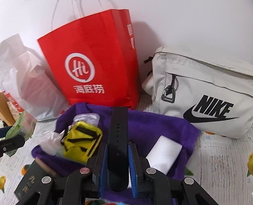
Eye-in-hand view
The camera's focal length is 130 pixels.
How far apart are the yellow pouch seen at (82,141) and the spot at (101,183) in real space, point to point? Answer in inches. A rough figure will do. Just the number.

8

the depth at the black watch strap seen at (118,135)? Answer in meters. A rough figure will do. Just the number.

0.12

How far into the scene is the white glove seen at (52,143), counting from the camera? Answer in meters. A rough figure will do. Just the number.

0.23

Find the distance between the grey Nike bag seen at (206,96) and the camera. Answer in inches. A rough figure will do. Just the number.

9

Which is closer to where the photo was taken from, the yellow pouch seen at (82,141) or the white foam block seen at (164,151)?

white foam block

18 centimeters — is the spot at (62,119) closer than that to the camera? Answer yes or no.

no

